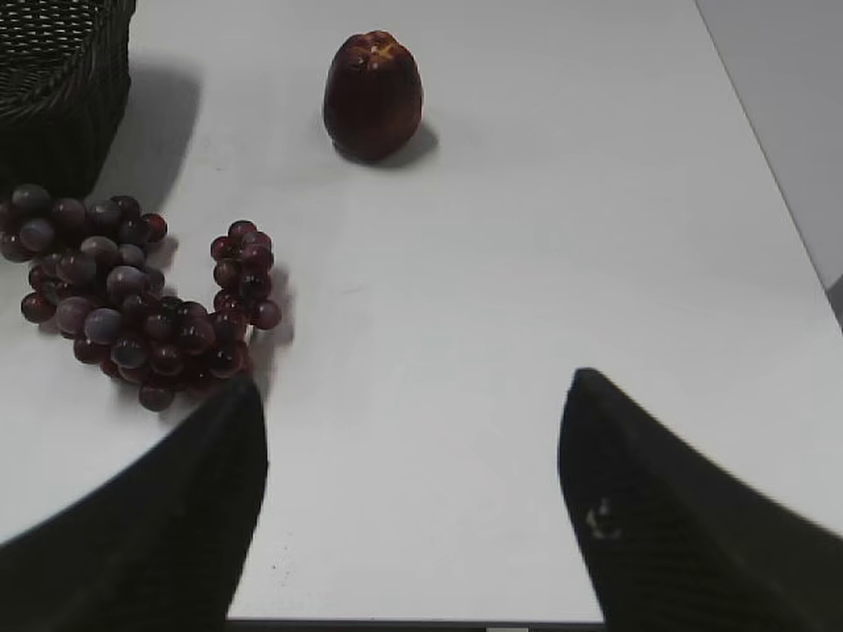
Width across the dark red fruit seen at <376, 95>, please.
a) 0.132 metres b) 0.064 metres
b
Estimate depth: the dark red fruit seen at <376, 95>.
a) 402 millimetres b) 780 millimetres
a
